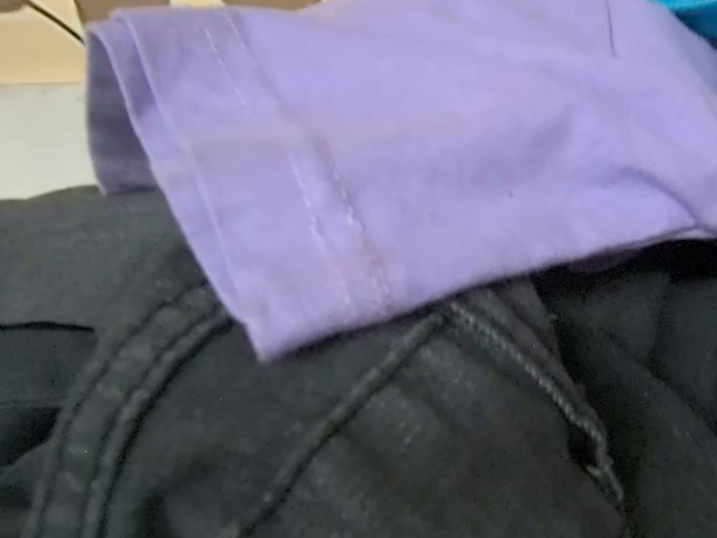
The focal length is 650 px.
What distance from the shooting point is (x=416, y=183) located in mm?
117

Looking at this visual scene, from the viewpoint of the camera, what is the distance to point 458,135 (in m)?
0.12

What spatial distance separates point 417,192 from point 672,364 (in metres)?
0.07

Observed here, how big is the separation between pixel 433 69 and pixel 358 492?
0.08m

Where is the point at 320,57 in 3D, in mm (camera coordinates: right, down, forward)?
(-6, -37, 133)

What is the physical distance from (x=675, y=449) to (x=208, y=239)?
0.08 m

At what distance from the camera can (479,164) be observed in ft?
0.39

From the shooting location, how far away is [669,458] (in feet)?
0.33

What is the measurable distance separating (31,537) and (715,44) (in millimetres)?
177

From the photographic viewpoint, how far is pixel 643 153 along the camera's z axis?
12.2cm

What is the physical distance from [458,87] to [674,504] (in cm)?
8.3

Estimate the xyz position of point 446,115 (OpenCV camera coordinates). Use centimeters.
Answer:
(1.7, -2.7, 12.4)

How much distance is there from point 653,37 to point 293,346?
0.339 feet

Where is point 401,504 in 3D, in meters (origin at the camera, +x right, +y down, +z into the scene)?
(0.007, 0.032, 0.095)

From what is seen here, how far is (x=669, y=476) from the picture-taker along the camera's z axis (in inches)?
3.89

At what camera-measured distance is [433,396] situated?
10.1cm

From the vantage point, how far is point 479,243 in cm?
11.4

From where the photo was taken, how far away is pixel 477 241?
11.4 centimetres
